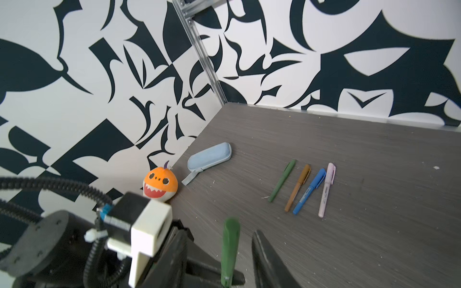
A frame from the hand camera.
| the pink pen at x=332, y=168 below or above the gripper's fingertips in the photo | above |
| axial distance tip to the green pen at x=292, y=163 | 34.5 cm |
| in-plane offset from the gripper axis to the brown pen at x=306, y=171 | 22.9 cm to the right, then 17.0 cm down |
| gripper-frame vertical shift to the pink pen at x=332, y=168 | 14.9 cm down |
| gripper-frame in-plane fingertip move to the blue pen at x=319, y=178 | 25.0 cm to the right, then 17.0 cm down |
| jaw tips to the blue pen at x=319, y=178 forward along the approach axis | 27.8 cm |
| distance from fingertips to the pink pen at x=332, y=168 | 43.2 cm |
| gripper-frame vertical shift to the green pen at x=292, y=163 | 17.1 cm down |
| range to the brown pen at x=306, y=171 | 44.3 cm |
